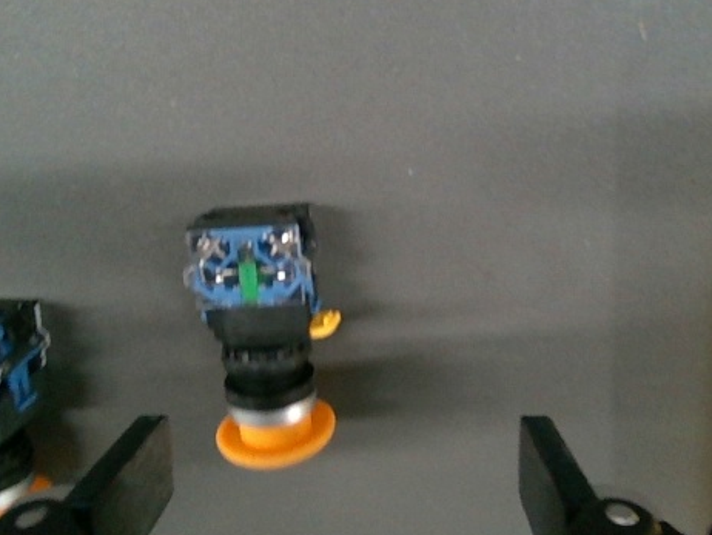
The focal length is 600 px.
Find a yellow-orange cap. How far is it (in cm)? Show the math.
Pixel: (273, 447)
Endpoints: (218, 448), (332, 429)
Size in pixels = sqrt((332 - 218)**2 + (448 - 429)**2) = 116 px
Physical size ~ 3.7 cm
Distance from the camera = focal length * physical size / size in pixels = 600 * 3.7 / 116 = 19.1 cm
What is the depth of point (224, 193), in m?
0.197
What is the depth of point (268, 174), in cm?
19.5
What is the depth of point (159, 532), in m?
0.235
